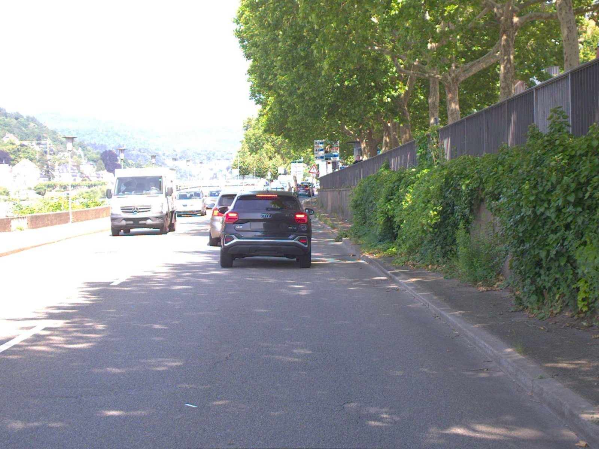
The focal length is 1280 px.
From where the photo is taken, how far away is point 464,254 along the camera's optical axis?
70.6 ft

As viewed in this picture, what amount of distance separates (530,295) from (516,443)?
6626mm

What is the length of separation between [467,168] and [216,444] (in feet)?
43.6

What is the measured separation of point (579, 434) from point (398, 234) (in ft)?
67.9

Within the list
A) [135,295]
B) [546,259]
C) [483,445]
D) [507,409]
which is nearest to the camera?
[483,445]

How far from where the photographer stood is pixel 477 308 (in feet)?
49.7

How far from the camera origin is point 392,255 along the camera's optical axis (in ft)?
86.7

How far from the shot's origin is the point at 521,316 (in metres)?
14.0

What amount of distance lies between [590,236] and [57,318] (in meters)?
6.45

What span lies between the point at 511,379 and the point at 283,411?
2440mm

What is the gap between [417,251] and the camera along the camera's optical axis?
1026 inches

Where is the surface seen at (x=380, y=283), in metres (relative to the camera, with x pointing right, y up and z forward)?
(1.32, -0.96, 21.03)

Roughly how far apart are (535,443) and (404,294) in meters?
10.3

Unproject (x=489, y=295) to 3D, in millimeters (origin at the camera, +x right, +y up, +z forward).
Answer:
(2463, -917, 16686)

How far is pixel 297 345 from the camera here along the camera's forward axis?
494 inches

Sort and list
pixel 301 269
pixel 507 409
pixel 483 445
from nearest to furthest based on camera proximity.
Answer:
1. pixel 483 445
2. pixel 507 409
3. pixel 301 269

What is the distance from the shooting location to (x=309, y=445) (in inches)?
305

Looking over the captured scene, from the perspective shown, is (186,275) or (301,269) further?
(301,269)

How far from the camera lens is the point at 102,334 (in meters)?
13.4

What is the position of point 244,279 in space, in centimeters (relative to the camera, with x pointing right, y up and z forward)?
(-93, -92, 2171)

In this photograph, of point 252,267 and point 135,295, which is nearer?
point 135,295

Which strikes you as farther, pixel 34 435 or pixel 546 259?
pixel 546 259

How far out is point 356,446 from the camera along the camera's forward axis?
309 inches
